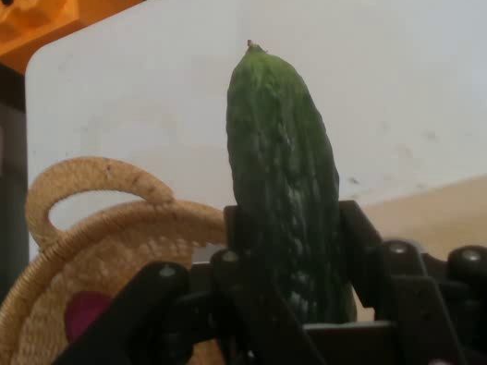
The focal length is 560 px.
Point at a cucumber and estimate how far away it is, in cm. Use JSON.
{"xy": [280, 152], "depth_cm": 16.6}
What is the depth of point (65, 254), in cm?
39.8
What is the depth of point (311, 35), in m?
0.47
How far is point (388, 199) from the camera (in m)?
0.40
